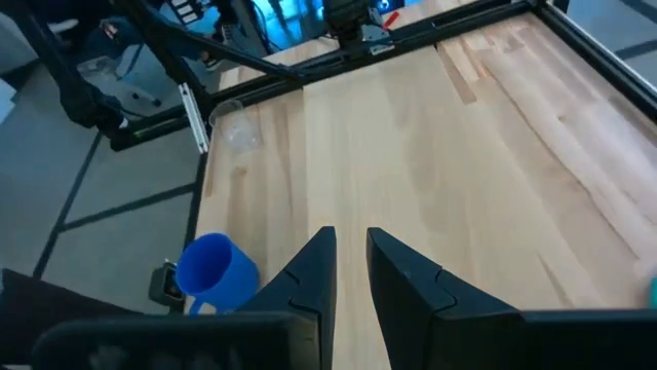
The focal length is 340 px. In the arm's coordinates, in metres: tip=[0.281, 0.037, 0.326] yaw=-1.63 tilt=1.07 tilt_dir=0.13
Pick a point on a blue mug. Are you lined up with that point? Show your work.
Blue mug: at (222, 291)
Spot straight below the gripper: below the picture
Gap right in the picture ≈ -0.241 m
Gap up in the picture ≈ 0.109 m
Picture right, in the arm's axes = (cos(yaw), sin(yaw)) = (cos(-1.63), sin(-1.63)) = (-0.059, -0.998)
Picture up, in the arm's axes = (-sin(yaw), cos(yaw)) = (0.998, -0.059)
Move = gap right × picture right + gap up × picture up = -0.241 × (-0.059, -0.998) + 0.109 × (0.998, -0.059) = (0.123, 0.234) m
New position = tip + move = (0.281, 0.037) + (0.123, 0.234) = (0.404, 0.271) m
Length of the move = √(0.123² + 0.234²) = 0.264 m
Lined up (within 0.02 m)? 0.264 ≥ 0.02, so no
